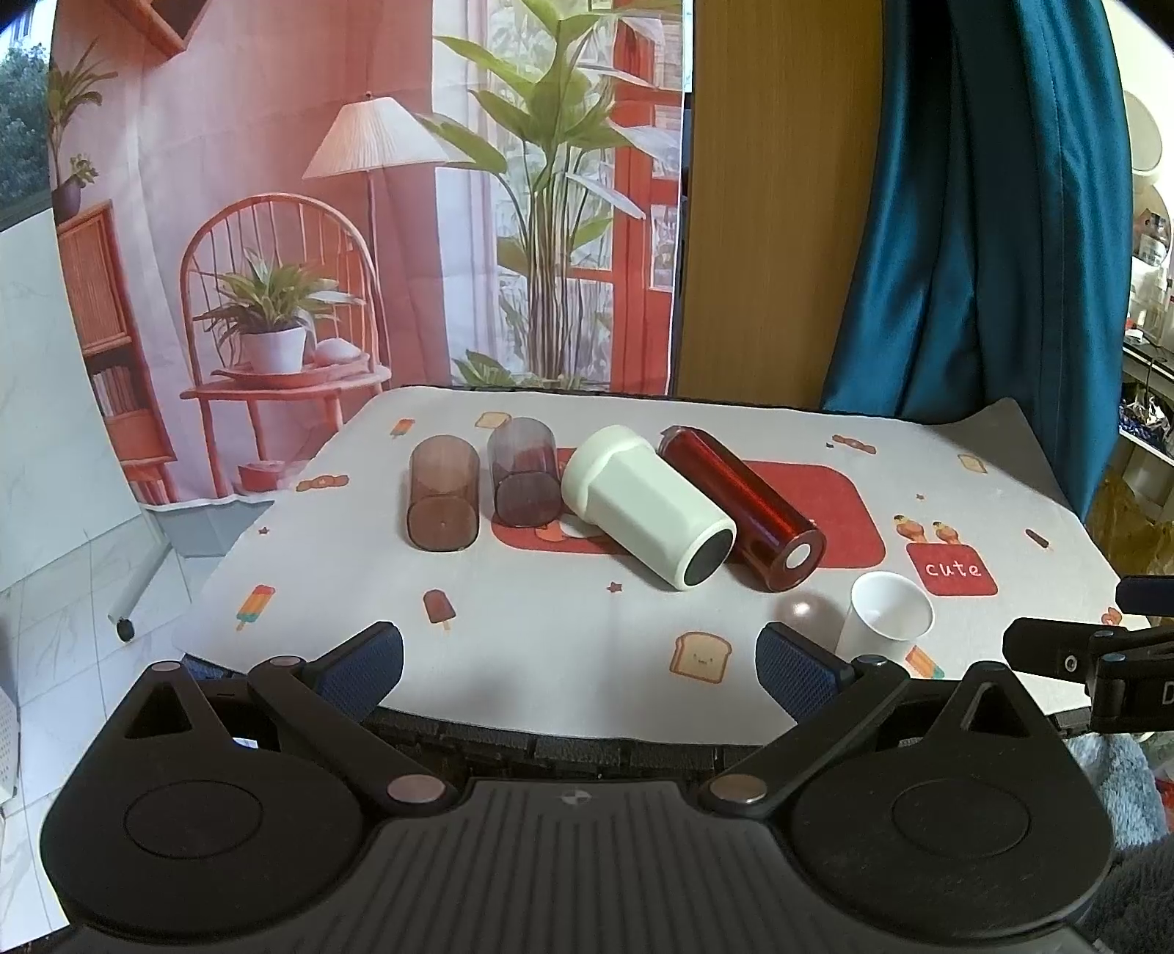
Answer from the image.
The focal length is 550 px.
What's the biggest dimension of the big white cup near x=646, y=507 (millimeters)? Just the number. 153
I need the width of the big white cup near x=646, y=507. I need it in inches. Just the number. 2.9
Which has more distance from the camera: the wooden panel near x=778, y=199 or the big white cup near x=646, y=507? wooden panel
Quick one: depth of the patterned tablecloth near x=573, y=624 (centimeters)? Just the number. 40.7
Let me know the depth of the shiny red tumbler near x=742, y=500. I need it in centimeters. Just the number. 45.7
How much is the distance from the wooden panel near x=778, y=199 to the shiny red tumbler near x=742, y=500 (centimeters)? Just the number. 49.3
